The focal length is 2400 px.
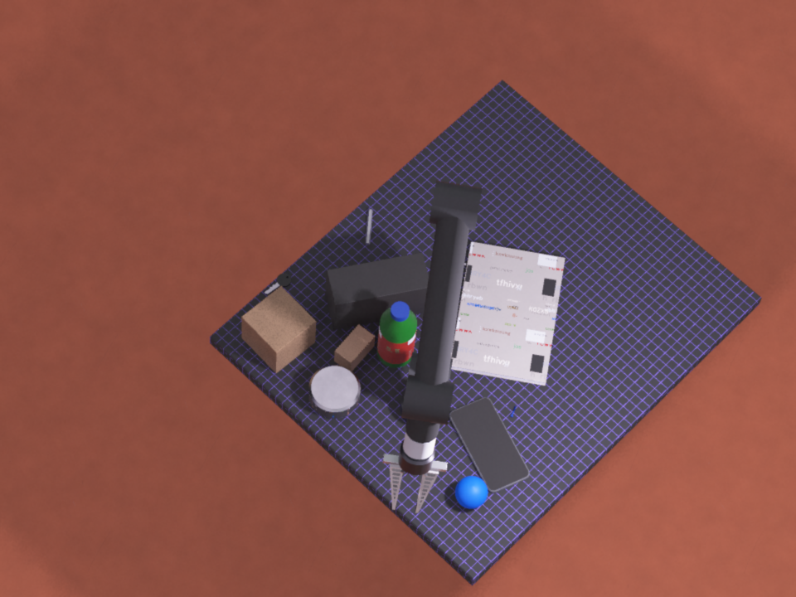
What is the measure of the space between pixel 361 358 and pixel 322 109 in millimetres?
1254

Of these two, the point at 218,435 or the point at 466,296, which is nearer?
the point at 466,296

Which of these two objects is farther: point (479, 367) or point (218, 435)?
point (218, 435)

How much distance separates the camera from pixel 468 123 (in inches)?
165.70

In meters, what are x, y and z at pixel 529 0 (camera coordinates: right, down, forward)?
(0.289, -0.655, 5.278)

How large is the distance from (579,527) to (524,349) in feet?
2.713

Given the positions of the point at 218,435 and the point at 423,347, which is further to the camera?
the point at 218,435

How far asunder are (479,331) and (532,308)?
101mm

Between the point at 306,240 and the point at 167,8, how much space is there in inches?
25.22

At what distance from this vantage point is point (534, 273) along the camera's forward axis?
4.071m

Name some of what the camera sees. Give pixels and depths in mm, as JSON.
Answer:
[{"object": "bottle", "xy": [396, 335], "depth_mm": 3890}, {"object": "ball", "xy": [471, 492], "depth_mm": 3846}]

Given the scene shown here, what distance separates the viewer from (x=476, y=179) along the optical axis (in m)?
4.160

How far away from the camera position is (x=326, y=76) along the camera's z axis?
5.164 metres

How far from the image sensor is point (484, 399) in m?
3.966

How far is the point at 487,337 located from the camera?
4.013 metres

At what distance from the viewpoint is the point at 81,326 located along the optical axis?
15.982ft

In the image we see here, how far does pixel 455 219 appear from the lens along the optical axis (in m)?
3.378

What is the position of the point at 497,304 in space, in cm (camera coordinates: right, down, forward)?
(16.8, 1.0, 404.1)
